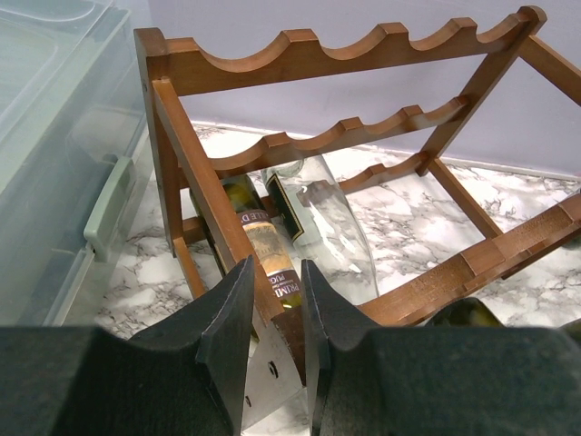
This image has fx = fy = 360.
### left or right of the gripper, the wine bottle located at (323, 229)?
right

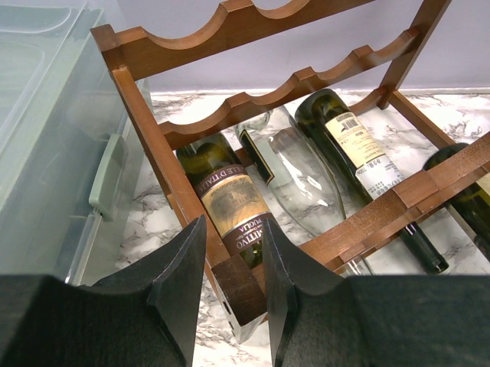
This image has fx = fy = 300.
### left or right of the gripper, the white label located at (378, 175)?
right

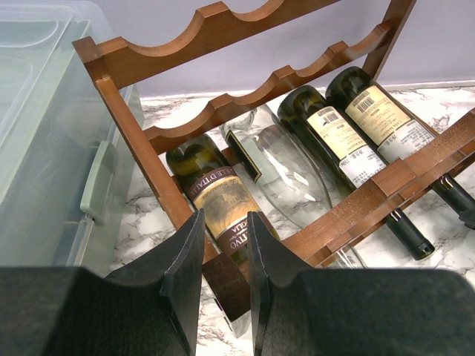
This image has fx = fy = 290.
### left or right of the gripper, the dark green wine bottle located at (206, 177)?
left

